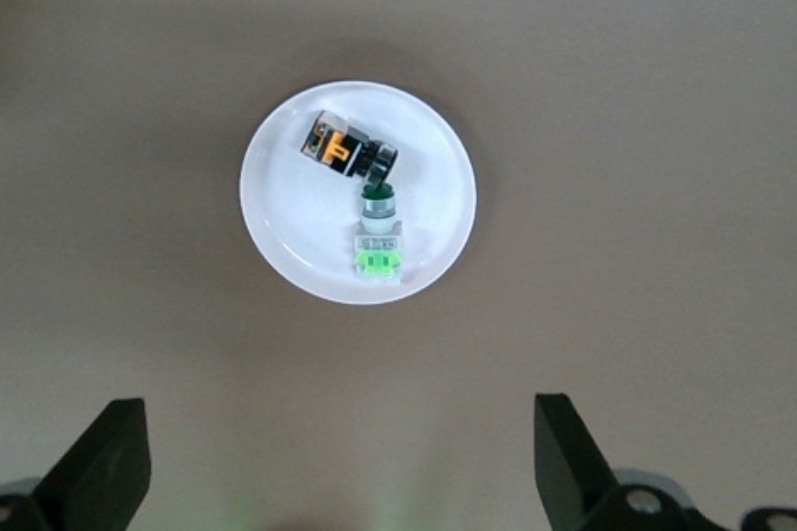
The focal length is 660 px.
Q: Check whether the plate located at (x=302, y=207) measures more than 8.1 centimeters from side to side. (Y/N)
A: Y
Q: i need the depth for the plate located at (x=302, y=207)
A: roughly 52.9 centimeters
